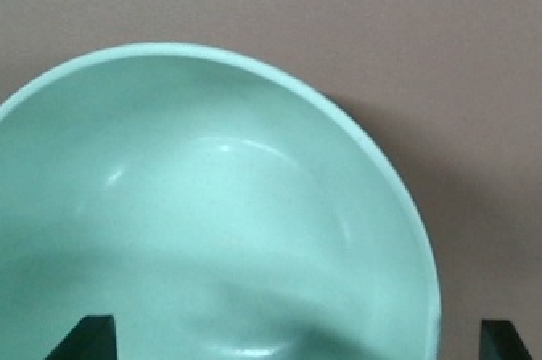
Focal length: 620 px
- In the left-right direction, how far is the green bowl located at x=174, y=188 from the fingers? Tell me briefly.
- That's 4.4 centimeters to the left.
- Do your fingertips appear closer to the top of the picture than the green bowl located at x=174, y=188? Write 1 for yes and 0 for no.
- 0.
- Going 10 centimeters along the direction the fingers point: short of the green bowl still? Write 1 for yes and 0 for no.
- 0
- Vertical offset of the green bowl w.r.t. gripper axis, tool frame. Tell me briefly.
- It's 2.8 centimeters up.
